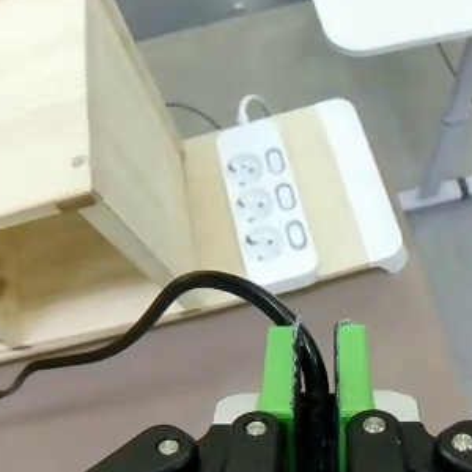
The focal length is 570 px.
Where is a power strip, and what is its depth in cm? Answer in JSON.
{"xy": [261, 188], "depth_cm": 56.5}
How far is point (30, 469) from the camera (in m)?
0.55
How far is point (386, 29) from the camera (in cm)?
76.4
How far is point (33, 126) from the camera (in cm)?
31.1
